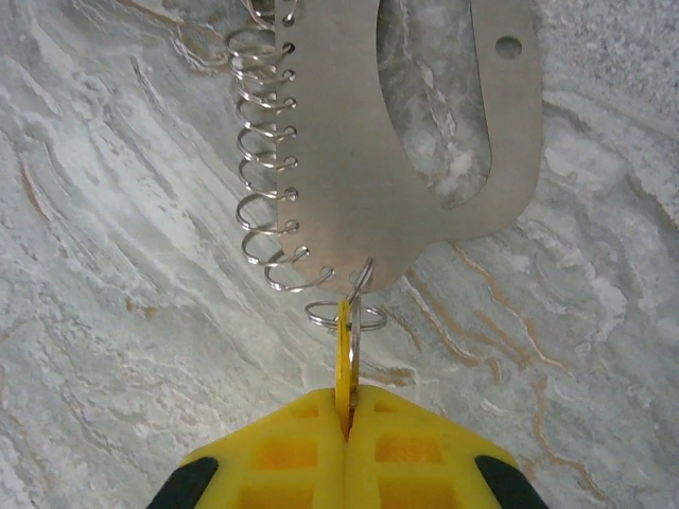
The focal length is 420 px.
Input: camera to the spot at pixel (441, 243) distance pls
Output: 13 cm.
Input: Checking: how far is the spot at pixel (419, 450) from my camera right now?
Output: 7 cm.
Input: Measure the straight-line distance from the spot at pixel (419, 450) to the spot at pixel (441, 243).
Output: 7 cm.
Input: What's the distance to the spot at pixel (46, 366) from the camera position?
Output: 14 cm.
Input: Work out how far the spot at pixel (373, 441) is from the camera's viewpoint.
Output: 7 cm.
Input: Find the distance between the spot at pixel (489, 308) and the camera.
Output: 13 cm.
